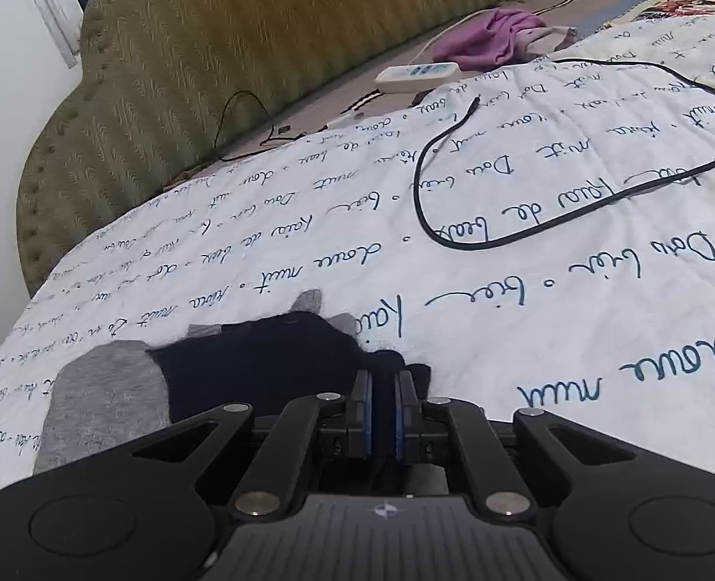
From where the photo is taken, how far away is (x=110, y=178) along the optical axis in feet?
2.651

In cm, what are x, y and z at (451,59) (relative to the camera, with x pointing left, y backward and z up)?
(-17.3, -70.8, 43.7)

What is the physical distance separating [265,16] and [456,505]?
111.1 cm

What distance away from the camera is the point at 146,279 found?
40.7 centimetres

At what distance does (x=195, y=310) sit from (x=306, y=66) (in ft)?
2.936

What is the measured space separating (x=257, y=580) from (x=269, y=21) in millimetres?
1117

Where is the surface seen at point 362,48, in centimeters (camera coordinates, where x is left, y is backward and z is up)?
(-0.7, -105.7, 67.6)

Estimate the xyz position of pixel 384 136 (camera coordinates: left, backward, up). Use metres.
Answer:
(-0.027, -0.421, 0.159)

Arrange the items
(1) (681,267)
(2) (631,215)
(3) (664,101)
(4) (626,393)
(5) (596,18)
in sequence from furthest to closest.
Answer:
(5) (596,18)
(3) (664,101)
(2) (631,215)
(1) (681,267)
(4) (626,393)

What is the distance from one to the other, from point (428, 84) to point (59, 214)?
0.806m

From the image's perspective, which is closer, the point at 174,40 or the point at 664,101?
the point at 664,101

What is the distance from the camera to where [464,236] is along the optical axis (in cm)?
24.6

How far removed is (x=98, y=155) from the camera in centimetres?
77.7

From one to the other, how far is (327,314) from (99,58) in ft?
2.920

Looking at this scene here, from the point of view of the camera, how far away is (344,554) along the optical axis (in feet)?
0.155

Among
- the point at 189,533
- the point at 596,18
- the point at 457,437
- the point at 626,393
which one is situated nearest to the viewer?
the point at 189,533

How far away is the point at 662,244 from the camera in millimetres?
169

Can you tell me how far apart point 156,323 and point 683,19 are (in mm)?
672

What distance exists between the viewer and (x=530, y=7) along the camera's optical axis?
3.465ft

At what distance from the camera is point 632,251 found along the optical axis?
0.575ft

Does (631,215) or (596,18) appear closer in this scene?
(631,215)

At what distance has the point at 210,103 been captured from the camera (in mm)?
885

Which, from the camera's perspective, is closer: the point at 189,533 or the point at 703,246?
the point at 189,533
